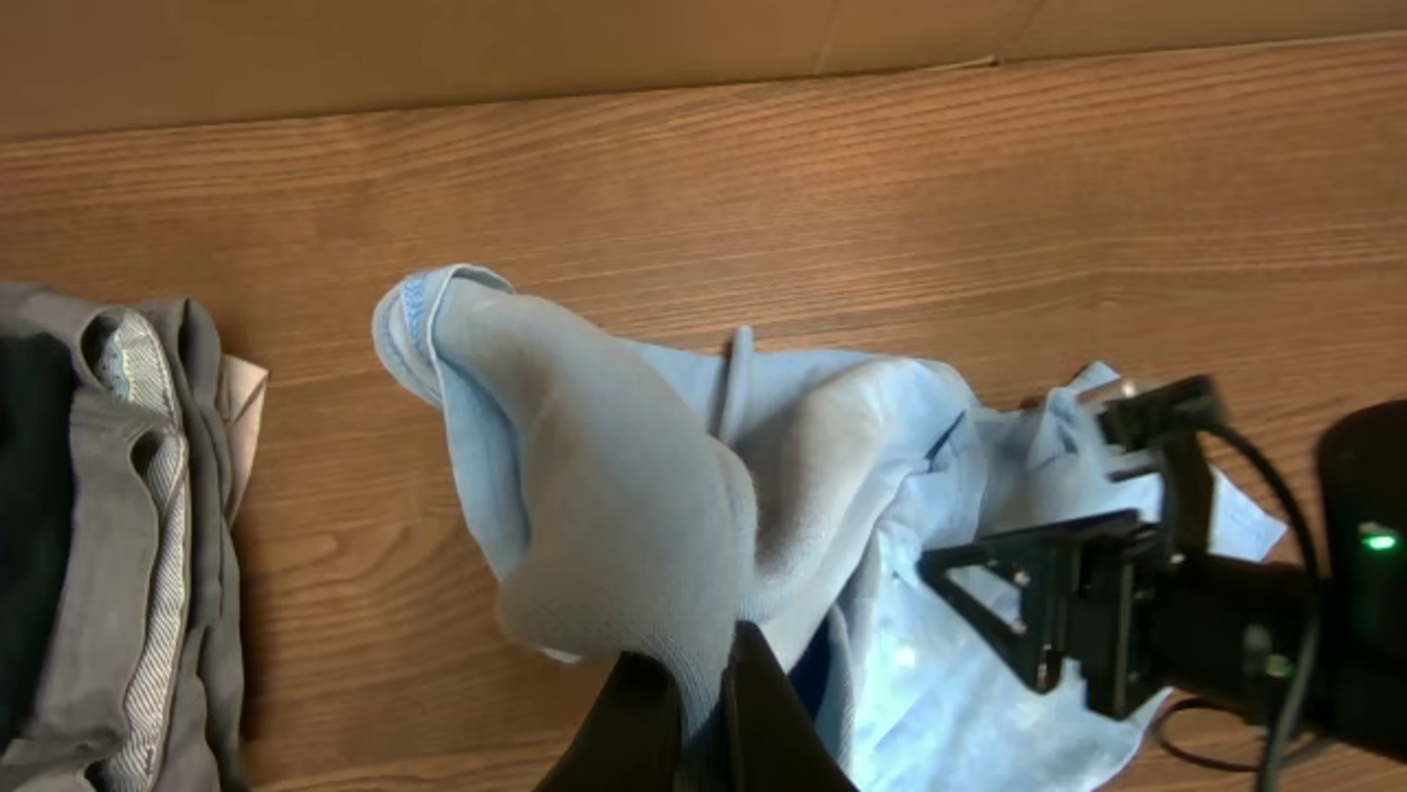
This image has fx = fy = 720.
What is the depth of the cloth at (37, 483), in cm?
30.9
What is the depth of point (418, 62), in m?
0.404
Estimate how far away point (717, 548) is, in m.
0.101
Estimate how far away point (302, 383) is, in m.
0.407
